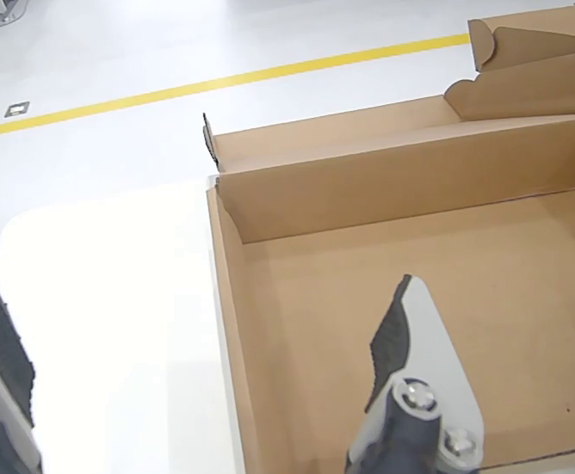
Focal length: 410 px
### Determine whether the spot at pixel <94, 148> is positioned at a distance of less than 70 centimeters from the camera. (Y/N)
N.

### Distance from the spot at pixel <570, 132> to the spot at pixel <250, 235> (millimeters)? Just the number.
260

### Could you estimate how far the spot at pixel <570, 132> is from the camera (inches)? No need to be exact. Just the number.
14

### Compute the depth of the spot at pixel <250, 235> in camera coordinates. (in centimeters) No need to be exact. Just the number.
36

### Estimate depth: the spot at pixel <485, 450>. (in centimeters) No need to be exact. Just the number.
25

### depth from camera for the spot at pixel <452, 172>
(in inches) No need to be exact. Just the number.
14

